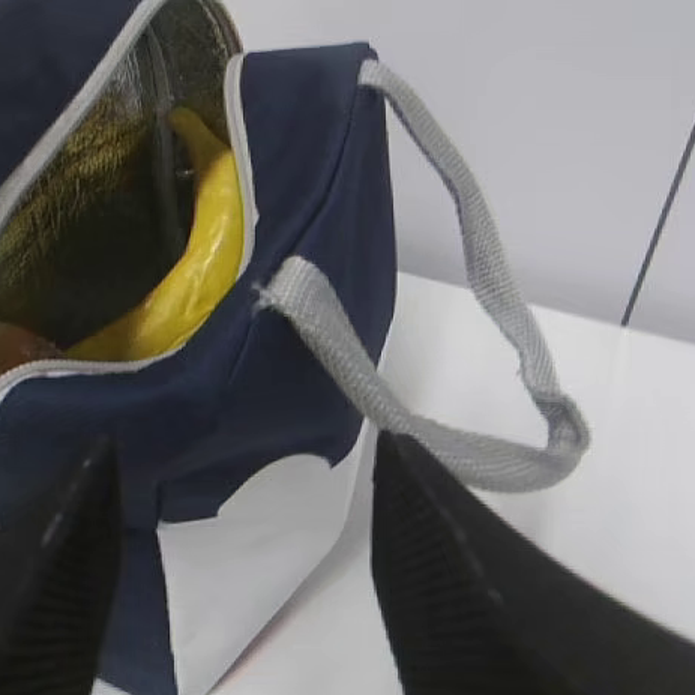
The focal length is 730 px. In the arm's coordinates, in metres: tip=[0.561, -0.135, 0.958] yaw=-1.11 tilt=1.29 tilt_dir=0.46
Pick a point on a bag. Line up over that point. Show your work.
Bag: pixel (263, 391)
Spot straight below the gripper: below the picture
Offset right in the picture ≈ 0.006 m
Offset up in the picture ≈ 0.048 m
Picture right, in the arm's axes = (cos(yaw), sin(yaw)) = (cos(-1.11), sin(-1.11)) = (0.445, -0.896)
Picture up, in the arm's axes = (-sin(yaw), cos(yaw)) = (0.896, 0.445)
Move = offset right * picture right + offset up * picture up = 0.006 * (0.445, -0.896) + 0.048 * (0.896, 0.445) = (0.046, 0.016) m
Target = tip + move = (0.561, -0.135) + (0.046, 0.016) = (0.607, -0.119) m
Length of the move = sqrt(0.046^2 + 0.016^2) = 0.049 m
Lined up to begin with (within 0.02 m)? 0.049 >= 0.02, so no
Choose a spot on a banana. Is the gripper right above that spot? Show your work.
Banana: pixel (198, 252)
Spot straight below the gripper: below the picture
Offset right in the picture ≈ -0.016 m
Offset up in the picture ≈ 0.212 m
Picture right, in the arm's axes = (cos(yaw), sin(yaw)) = (cos(-1.11), sin(-1.11)) = (0.445, -0.896)
Picture up, in the arm's axes = (-sin(yaw), cos(yaw)) = (0.896, 0.445)
Move = offset right * picture right + offset up * picture up = -0.016 * (0.445, -0.896) + 0.212 * (0.896, 0.445) = (0.183, 0.109) m
Target = tip + move = (0.561, -0.135) + (0.183, 0.109) = (0.744, -0.026) m
Length of the move = sqrt(0.183^2 + 0.109^2) = 0.213 m
Lined up (within 0.02 m)? 0.213 >= 0.02, so no
